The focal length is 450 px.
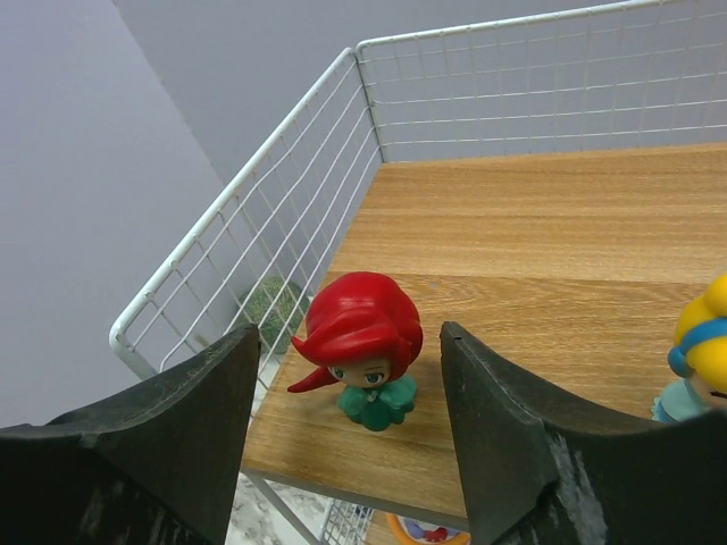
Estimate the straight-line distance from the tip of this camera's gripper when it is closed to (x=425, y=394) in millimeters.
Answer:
34

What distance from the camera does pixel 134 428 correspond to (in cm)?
6.9

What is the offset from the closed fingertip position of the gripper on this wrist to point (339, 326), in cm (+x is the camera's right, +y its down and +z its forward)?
(-0.1, -0.6, -2.9)

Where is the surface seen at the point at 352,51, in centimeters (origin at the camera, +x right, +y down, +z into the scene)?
(-0.7, -11.8, 23.4)

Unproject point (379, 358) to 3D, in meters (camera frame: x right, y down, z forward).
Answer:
(0.004, 0.022, 0.121)

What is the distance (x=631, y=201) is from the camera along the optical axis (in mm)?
195

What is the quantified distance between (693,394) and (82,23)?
2.051 ft

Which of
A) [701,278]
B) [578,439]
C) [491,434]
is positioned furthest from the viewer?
[701,278]

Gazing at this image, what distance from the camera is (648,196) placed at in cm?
19.5

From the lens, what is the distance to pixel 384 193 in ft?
0.816

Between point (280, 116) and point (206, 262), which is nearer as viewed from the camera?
point (280, 116)

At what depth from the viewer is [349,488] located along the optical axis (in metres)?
0.136

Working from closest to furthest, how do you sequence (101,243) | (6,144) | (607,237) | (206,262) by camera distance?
(607,237) → (6,144) → (101,243) → (206,262)

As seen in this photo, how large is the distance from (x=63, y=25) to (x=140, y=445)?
1.871 feet

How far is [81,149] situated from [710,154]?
1.862 feet

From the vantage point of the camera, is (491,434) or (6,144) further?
(6,144)

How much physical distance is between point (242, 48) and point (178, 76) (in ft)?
0.374

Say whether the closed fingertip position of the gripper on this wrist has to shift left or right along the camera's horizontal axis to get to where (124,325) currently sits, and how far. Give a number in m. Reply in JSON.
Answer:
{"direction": "left", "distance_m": 0.056}

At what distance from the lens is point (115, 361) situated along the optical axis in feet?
1.816

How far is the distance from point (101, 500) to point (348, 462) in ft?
0.296

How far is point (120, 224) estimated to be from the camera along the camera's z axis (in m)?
0.545

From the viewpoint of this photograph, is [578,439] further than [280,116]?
No

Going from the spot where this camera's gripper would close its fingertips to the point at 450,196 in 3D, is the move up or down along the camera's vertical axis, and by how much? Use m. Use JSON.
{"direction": "up", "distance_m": 0.060}

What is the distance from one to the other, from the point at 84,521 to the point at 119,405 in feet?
0.078

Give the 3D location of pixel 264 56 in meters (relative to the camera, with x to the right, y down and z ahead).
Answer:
(-0.116, -0.248, 0.502)

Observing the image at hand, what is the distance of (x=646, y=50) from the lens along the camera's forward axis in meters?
0.322

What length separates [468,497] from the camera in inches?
4.32
